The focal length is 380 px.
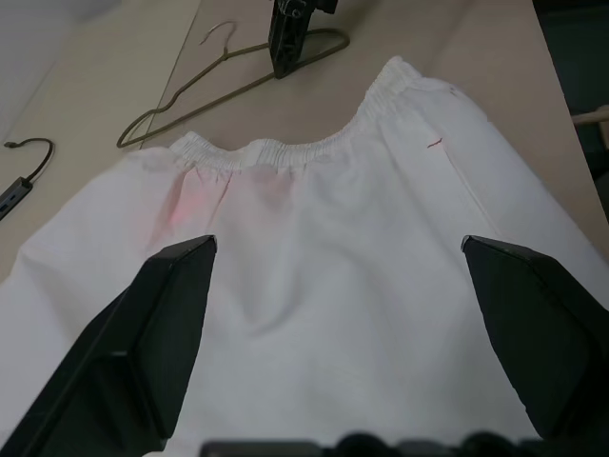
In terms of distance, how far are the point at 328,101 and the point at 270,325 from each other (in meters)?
0.192

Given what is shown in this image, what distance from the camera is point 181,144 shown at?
1.112 ft

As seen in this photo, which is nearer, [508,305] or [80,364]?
[80,364]

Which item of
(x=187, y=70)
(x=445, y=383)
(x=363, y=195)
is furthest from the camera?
(x=187, y=70)

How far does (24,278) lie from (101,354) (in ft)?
1.063

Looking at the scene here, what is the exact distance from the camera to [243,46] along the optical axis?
42.8 centimetres

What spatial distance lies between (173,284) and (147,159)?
0.957ft

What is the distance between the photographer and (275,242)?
0.250 m

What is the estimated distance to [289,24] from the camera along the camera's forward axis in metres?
0.320

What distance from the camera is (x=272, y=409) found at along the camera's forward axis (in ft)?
0.644

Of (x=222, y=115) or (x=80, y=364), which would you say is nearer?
(x=80, y=364)

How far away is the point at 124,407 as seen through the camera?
0.062 meters

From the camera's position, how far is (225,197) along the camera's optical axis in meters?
0.291

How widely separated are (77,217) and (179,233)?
11.0 centimetres

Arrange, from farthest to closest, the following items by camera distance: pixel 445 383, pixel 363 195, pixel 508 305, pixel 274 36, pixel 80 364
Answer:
pixel 274 36, pixel 363 195, pixel 445 383, pixel 508 305, pixel 80 364

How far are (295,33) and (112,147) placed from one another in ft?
0.876

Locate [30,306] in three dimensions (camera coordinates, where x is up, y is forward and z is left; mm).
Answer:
(-61, 299, 221)

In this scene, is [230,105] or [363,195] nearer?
[363,195]

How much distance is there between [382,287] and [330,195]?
0.077 m

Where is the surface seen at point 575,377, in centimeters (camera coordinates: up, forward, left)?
(-2.6, 6.4, -4.7)

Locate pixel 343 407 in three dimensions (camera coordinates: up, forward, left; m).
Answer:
(-0.088, 0.184, -0.019)

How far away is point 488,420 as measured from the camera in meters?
0.157

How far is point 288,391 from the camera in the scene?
0.198 meters
